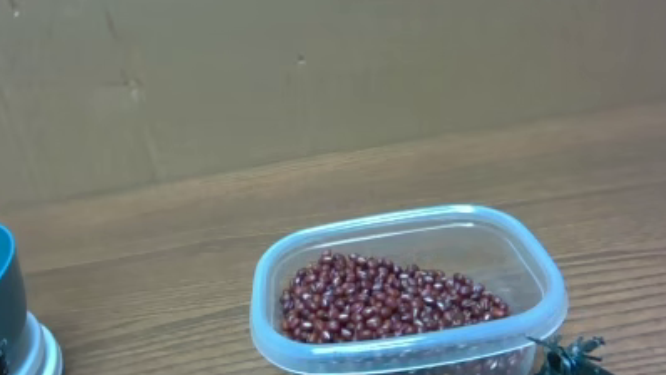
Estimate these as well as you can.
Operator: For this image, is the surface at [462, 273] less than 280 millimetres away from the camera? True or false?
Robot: False.
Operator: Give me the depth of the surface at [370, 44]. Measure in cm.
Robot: 59.1 centimetres.
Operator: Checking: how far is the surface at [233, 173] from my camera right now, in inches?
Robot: 24.8 inches.
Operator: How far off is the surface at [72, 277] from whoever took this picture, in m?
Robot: 0.476 metres.
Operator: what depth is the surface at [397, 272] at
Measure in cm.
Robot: 33.5 centimetres.
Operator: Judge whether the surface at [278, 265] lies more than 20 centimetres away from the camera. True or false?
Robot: True.
